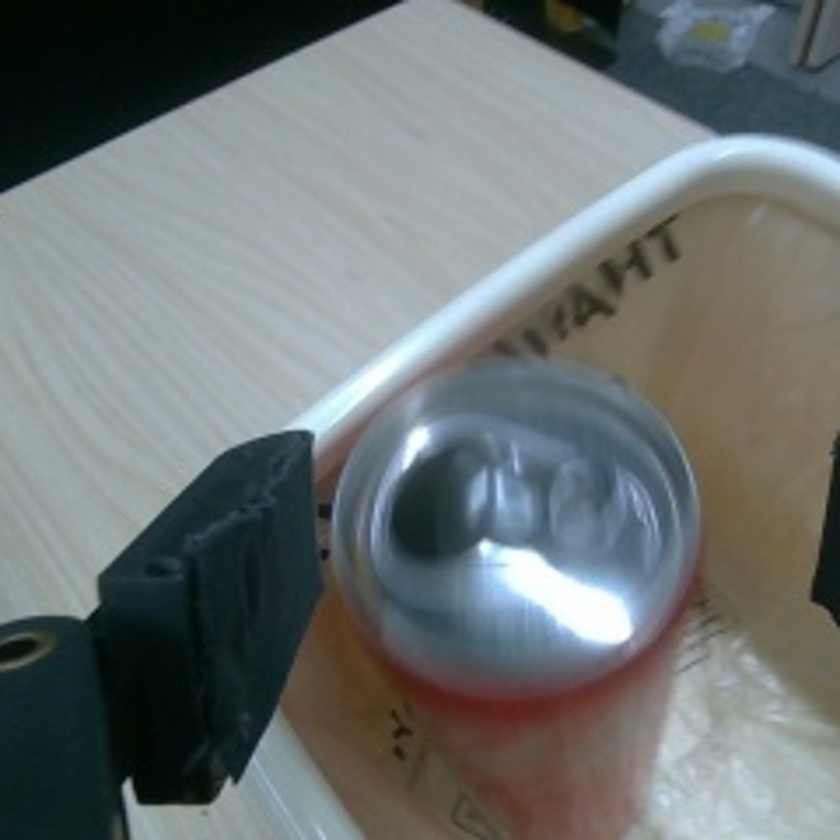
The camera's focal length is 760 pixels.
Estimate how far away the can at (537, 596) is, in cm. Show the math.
True size ≈ 5.0 cm
Edges: (344, 596), (691, 596)
Size in the image = 691 − 344 = 347 px
Distance = focal length × true size ÷ size in the image = 760 × 5.0 ÷ 347 = 11.0 cm
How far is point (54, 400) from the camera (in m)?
0.320
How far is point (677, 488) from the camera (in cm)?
11.5
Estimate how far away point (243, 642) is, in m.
0.074
